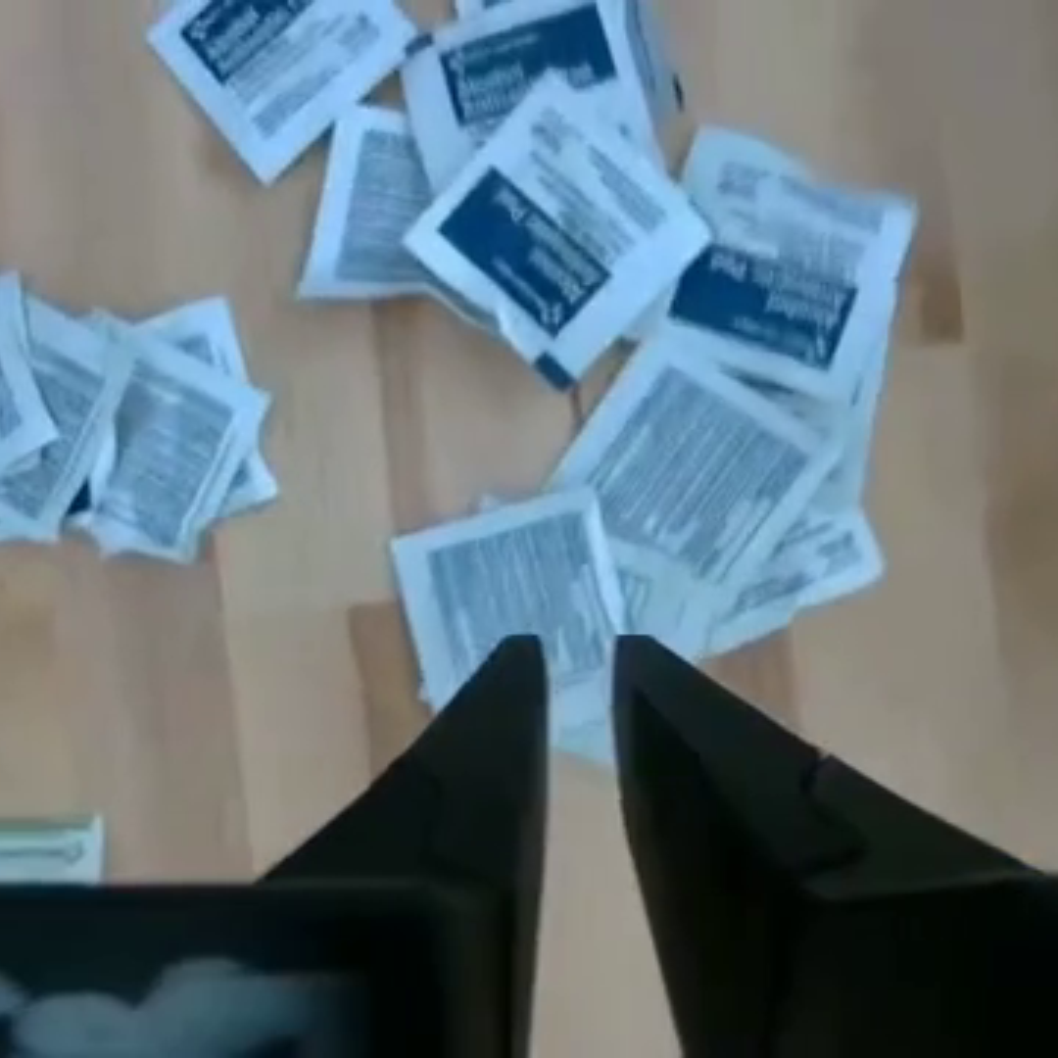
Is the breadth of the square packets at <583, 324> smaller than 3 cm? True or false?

False.

